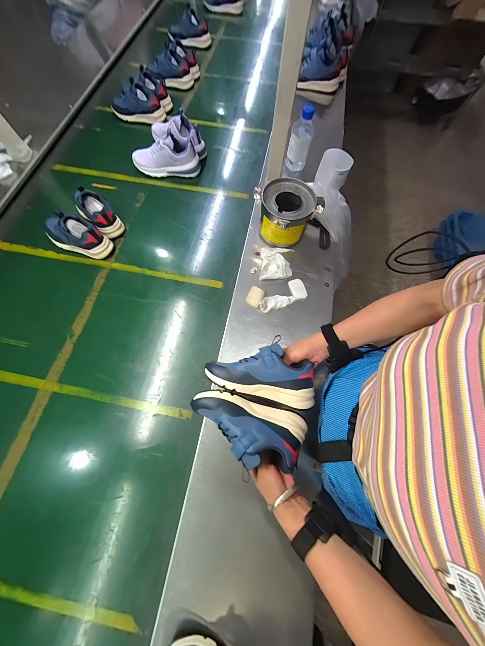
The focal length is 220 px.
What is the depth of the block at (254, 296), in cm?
58.7
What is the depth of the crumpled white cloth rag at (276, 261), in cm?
62.4
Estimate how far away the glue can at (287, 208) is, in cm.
62.2
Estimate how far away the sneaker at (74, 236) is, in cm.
61.4
